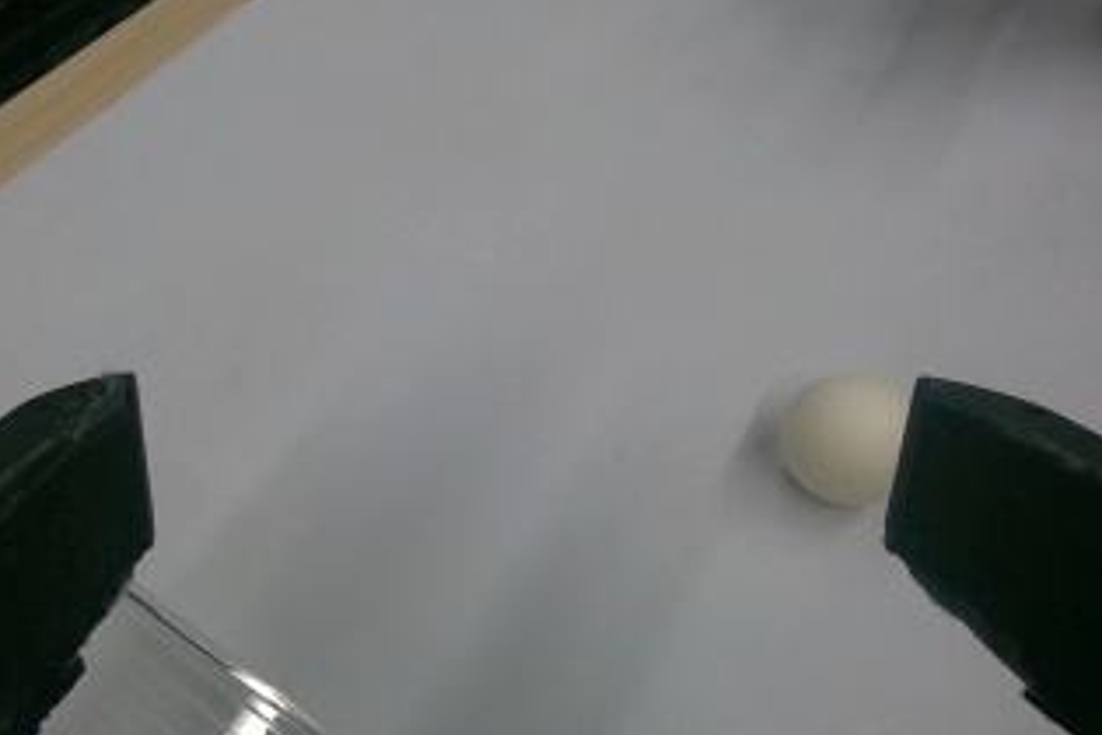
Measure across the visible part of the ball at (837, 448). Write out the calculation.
Actual size ≈ 3.9 cm
Endpoints: (829, 500), (849, 376)
Apparent size = √((849 - 829)² + (500 - 376)²) = 126 px
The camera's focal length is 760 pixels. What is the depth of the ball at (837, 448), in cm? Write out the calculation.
Depth = focal length · actual size / apparent size = 760 · 3.9 / 126 = 23.5 cm
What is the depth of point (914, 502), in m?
0.085
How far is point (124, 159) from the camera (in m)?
0.398
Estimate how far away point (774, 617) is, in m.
0.227
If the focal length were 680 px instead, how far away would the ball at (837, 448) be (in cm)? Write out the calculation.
Depth = focal length · actual size / apparent size = 680 · 3.9 / 126 = 21.0 cm
